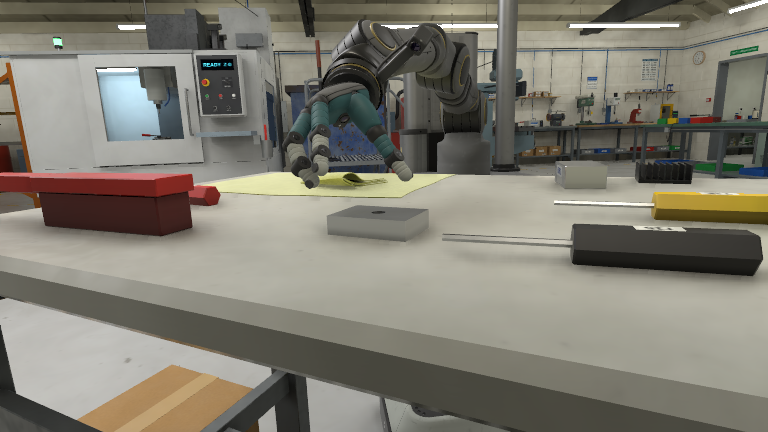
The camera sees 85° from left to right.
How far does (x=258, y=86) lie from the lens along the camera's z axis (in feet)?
11.257

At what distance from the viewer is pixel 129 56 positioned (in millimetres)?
3238

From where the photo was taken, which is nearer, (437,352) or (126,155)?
(437,352)

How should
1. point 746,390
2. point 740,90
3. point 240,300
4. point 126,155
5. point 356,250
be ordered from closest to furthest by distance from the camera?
point 746,390 < point 240,300 < point 356,250 < point 126,155 < point 740,90

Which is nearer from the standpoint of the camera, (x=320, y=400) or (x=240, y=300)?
(x=240, y=300)

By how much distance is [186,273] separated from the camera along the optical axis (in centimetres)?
26.3

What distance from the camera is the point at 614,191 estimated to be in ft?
1.691

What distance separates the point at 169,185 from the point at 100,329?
2252mm

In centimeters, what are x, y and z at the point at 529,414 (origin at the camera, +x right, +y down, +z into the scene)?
(5.3, 7.2, 15.4)

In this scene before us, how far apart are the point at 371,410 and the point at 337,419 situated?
12.0cm

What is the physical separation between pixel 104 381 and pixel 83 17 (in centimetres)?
911.8

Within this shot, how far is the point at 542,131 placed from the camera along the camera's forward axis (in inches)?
392.52

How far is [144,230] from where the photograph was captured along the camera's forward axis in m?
0.366

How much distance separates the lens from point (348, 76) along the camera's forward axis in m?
0.424

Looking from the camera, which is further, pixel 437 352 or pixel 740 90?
pixel 740 90

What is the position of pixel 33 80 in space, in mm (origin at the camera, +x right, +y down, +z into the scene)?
(-2663, -1030, 3209)

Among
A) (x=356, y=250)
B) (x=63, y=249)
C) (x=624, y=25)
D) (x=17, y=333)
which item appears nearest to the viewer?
(x=356, y=250)

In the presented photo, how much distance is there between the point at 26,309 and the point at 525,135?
20.066ft

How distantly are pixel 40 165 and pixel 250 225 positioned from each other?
3.932 metres

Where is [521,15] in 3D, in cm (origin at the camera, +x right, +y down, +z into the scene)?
(297.9, -434.4, 915.1)

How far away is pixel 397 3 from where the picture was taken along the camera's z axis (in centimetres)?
842.2

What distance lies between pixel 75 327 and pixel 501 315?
2.620m

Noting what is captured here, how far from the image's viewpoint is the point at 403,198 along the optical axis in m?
0.517
